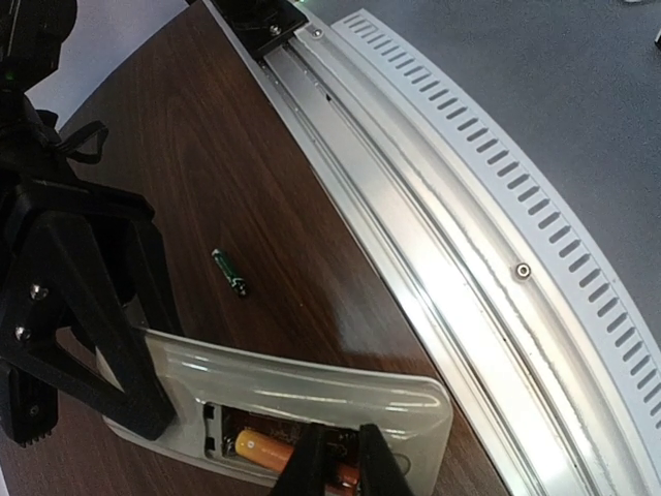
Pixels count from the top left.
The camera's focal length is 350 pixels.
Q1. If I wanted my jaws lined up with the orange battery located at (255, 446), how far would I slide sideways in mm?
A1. Looks like 27mm to the left.

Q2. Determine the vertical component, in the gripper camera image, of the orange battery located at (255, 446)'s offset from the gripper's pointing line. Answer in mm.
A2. 7mm down relative to the gripper axis.

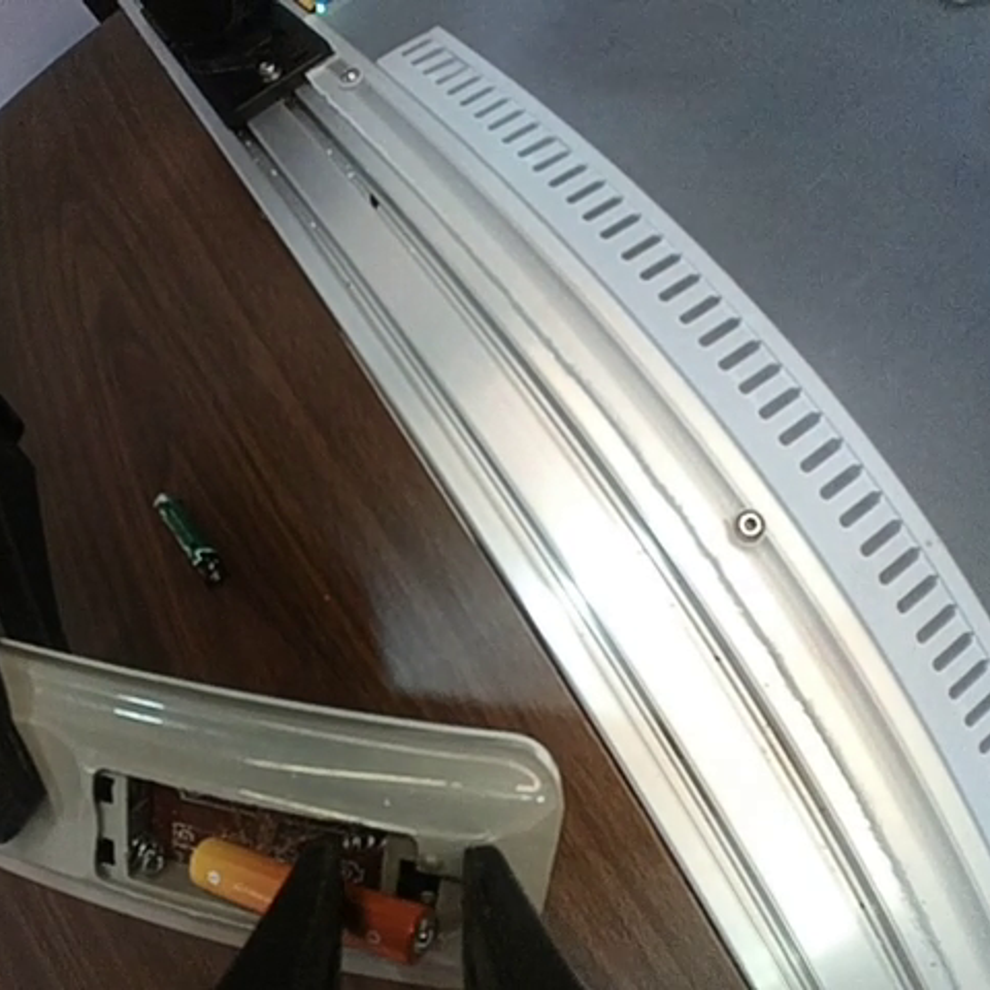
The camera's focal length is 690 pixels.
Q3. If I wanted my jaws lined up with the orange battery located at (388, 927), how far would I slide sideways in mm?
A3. Looks like 2mm to the left.

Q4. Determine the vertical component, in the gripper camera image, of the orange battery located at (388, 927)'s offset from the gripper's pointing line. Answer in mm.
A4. 8mm down relative to the gripper axis.

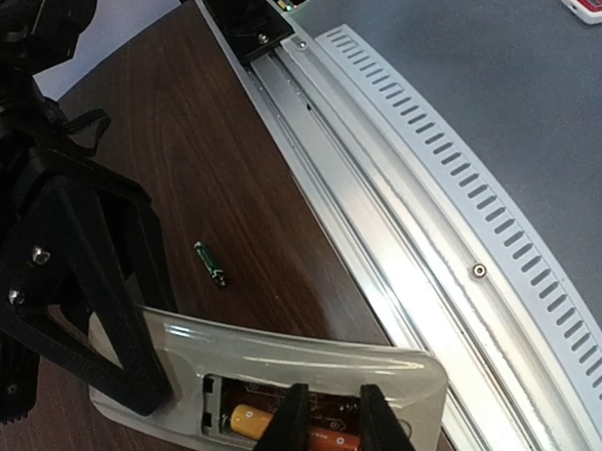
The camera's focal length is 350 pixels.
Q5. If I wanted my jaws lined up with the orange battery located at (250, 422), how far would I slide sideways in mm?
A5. Looks like 26mm to the left.

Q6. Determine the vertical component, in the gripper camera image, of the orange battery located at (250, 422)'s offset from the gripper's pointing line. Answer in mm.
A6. 9mm down relative to the gripper axis.

